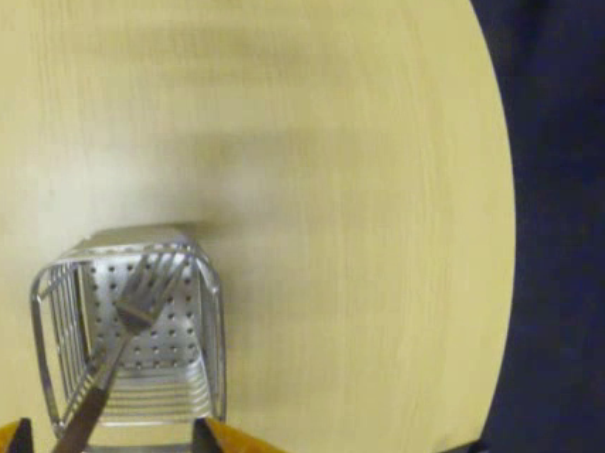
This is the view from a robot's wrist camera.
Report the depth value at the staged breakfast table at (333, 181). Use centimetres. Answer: It's 27.4 cm away.
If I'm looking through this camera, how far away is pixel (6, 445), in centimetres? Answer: 9.5 cm from the camera.
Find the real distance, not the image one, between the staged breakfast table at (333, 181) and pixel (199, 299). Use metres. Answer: Close to 0.111 m.
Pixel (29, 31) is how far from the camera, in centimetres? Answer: Its depth is about 21.5 cm.
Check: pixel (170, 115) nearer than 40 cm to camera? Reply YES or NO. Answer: YES.
